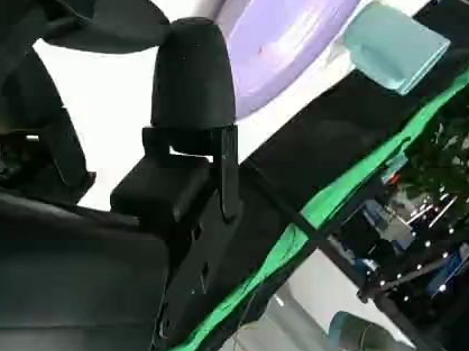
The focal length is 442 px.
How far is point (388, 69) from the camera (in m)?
0.49
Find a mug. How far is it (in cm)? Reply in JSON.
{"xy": [393, 48], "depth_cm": 48.3}
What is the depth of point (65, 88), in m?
0.24
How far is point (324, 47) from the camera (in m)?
0.41
